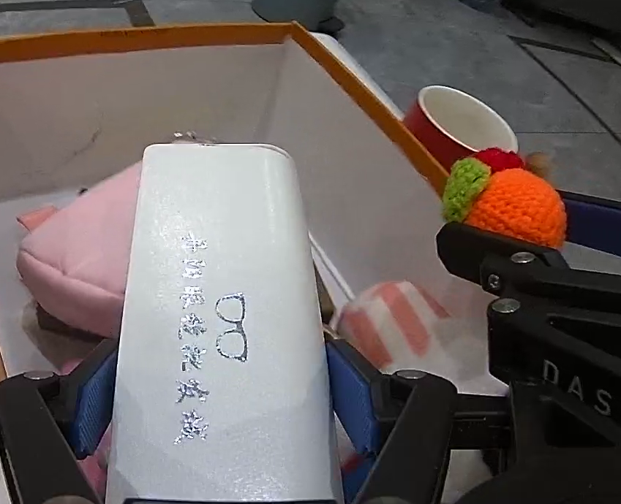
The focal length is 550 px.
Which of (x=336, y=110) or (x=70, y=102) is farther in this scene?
(x=336, y=110)

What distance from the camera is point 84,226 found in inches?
9.39

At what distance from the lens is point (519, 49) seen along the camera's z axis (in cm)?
207.9

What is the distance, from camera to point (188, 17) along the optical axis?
1370mm

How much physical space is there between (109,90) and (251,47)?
0.306 feet

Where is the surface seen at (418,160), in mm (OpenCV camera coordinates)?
(56, -47, 277)

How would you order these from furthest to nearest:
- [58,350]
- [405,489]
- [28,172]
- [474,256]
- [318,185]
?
[318,185] > [28,172] > [58,350] > [474,256] > [405,489]

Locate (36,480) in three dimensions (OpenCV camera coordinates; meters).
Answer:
(-0.034, 0.030, 0.059)

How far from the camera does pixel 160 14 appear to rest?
4.407 feet

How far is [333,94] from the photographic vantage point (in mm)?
317

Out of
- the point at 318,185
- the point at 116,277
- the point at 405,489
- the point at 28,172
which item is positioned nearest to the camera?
the point at 405,489

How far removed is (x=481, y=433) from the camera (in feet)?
0.28

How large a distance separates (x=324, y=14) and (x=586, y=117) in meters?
1.10

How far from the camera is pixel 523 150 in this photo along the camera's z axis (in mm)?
1468

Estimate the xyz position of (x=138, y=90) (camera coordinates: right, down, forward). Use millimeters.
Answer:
(-100, -96, 301)

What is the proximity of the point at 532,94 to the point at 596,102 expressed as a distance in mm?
461

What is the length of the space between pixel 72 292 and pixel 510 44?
226.8 centimetres

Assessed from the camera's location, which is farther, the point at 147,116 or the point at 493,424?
the point at 147,116

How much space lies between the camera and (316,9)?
145.5 centimetres

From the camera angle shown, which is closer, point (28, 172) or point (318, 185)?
point (28, 172)

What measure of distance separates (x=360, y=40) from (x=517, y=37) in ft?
3.35

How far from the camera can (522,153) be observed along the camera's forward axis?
145.7 cm

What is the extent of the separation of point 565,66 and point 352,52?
4.077ft
